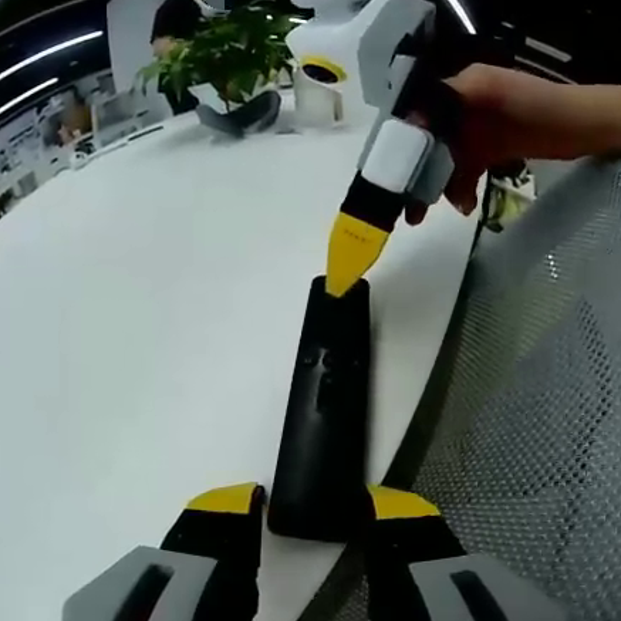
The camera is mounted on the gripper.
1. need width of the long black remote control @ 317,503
about 38 mm
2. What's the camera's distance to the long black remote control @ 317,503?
about 110 mm
